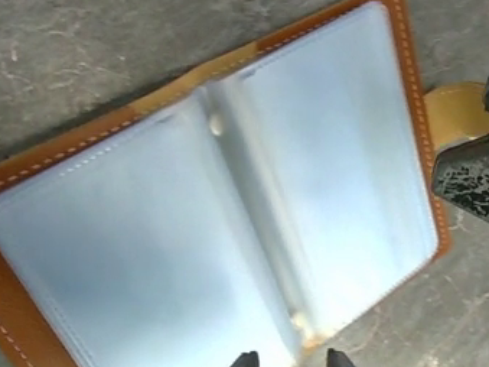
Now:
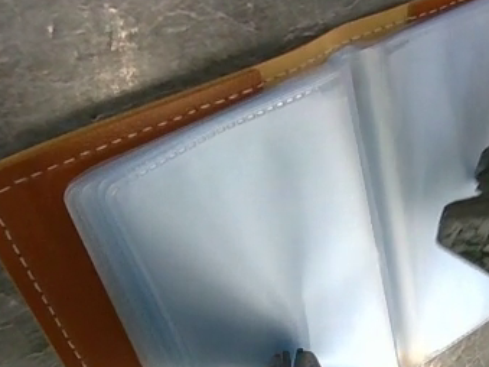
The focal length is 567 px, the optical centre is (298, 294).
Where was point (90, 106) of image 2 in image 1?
[2, 149]
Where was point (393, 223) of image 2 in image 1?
[278, 218]
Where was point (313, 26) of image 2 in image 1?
[179, 68]
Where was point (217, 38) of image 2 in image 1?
[98, 86]
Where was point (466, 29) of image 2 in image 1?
[311, 55]
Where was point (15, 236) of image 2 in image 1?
out of view
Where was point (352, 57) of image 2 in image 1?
[213, 88]
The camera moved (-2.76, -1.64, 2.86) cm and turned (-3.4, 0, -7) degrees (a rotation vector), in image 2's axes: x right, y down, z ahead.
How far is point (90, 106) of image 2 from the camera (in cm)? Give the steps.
Match in image 1: (2, 149)
Lens distortion: small
Without the rotation = (2, 149) rotated by (3.4, 0, 7) degrees = (19, 77)
Shift in x = 19 − 90 = -71 px
Pixels from centre = 19 − 298 = -279 px
Depth = (focal length × move right − pixels from centre × move ahead) ÷ shift = (567 × (-2.76) − (-279) × 2.86) ÷ (-71) = (-1564.92 − (-797.94)) ÷ (-71) = -766.98 ÷ (-71) = 10.8 cm
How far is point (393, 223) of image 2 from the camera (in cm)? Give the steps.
Match in image 1: (278, 218)
Lens distortion: small
Without the rotation = (278, 218) rotated by (3.4, 0, 7) degrees = (289, 182)
Shift in x = 289 − 393 = -104 px
Pixels from centre = 289 − 298 = -9 px
Depth = (focal length × move right − pixels from centre × move ahead) ÷ shift = (567 × (-2.76) − (-9) × 2.86) ÷ (-104) = (-1564.92 − (-25.74)) ÷ (-104) = -1539.18 ÷ (-104) = 14.8 cm
